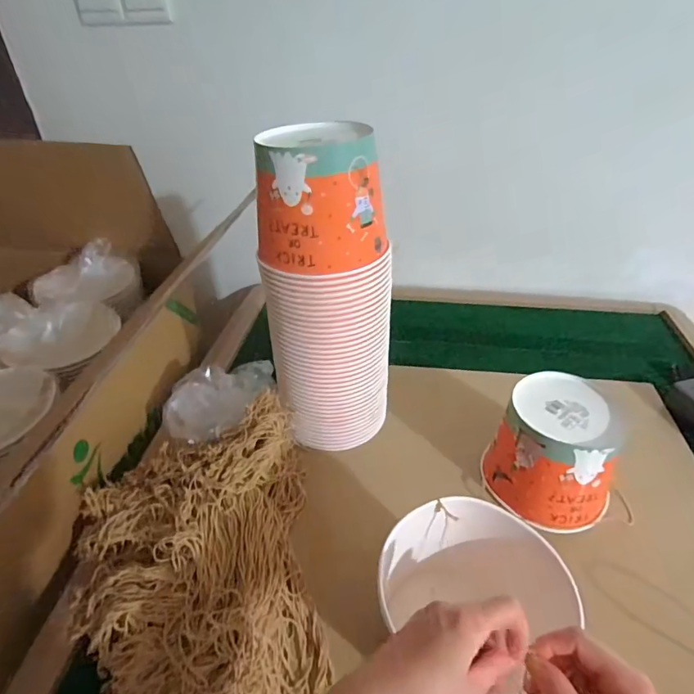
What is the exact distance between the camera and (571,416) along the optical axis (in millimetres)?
558

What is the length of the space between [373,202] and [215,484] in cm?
37.6

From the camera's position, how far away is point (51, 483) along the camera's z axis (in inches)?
21.82

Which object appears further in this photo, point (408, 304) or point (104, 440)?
point (408, 304)

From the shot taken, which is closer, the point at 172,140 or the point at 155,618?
the point at 155,618

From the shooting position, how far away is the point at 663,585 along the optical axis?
526 millimetres

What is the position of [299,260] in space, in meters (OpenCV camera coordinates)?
(-0.052, -0.096, 0.515)

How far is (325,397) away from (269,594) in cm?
23.6

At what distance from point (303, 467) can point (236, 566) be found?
0.583 feet

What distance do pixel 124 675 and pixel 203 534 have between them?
13.6 centimetres

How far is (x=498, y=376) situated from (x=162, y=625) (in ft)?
1.923

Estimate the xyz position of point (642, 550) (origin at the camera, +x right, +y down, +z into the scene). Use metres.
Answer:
(0.354, 0.243, 0.557)

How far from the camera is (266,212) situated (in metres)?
0.513

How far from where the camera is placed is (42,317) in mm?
678

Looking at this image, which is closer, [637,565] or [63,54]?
[637,565]

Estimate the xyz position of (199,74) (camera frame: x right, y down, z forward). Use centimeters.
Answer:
(-29.7, -54.8, 93.5)

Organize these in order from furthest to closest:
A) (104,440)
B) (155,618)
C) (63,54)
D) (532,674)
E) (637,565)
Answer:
(63,54)
(104,440)
(637,565)
(155,618)
(532,674)

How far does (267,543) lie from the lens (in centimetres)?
50.8

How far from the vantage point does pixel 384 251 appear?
54.8cm

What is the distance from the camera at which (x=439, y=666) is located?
29.6 centimetres

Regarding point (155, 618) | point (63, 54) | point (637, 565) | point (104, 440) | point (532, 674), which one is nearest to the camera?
point (532, 674)

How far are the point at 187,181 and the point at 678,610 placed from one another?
107.7 cm

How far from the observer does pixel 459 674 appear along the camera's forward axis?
297mm
